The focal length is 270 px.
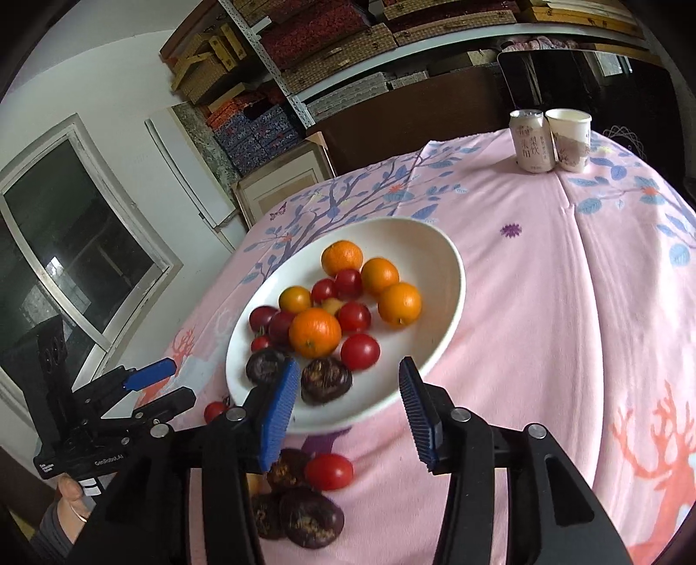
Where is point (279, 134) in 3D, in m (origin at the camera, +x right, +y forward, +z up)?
(-0.385, 1.232, 0.885)

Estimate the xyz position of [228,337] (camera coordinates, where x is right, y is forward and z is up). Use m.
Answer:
(-0.176, 0.357, -0.059)

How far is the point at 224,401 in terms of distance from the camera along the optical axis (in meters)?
0.259

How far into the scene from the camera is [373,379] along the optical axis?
0.204 meters

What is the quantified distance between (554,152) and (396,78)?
3.214 feet

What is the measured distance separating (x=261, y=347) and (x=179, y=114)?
167.0 cm

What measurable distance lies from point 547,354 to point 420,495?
0.424 feet

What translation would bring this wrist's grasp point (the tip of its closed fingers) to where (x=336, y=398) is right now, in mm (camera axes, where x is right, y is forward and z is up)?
(-12, 67, -42)

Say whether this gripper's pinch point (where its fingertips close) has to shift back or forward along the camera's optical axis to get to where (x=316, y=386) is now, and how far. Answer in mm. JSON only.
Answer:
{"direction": "forward", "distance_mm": 68}

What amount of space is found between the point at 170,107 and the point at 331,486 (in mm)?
1824

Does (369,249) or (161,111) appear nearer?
(369,249)

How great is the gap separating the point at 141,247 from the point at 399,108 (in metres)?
1.423

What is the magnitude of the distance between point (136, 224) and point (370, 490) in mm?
1532

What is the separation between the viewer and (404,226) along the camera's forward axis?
0.283 meters

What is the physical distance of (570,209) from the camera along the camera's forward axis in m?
0.218

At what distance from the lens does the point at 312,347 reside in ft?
0.710

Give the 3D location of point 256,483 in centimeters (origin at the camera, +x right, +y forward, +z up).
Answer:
(-7.5, 16.7, -15.0)

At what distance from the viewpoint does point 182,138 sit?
1.119 m

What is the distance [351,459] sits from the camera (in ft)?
0.557

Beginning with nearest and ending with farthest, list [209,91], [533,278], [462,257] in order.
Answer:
[533,278] → [462,257] → [209,91]

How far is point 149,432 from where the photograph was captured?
0.199 feet

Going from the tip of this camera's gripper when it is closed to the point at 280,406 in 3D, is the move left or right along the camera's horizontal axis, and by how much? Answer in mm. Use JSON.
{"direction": "left", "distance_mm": 27}

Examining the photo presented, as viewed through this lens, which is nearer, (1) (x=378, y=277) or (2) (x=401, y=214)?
(1) (x=378, y=277)

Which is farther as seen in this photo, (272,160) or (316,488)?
(272,160)

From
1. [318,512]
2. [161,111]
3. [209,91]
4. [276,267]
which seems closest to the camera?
[318,512]

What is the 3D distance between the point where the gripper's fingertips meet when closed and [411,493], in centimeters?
9.7

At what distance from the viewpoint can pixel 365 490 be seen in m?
0.148
